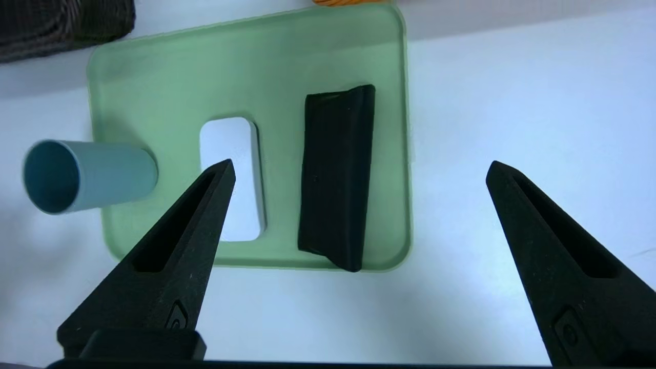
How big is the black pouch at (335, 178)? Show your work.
Actual span ≈ 16.0 cm
Edge pixels: (331, 261), (340, 91)
Span in pixels = √((340 - 331)² + (261 - 91)²) = 170 px
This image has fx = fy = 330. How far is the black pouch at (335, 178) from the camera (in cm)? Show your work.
Depth = focal length × actual span / span in pixels = 330 × 16.0 / 170 = 31.1 cm
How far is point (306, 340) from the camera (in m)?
0.374
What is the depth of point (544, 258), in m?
0.084
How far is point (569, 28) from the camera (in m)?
0.290
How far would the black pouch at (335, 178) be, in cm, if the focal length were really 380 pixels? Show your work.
Depth = focal length × actual span / span in pixels = 380 × 16.0 / 170 = 35.8 cm
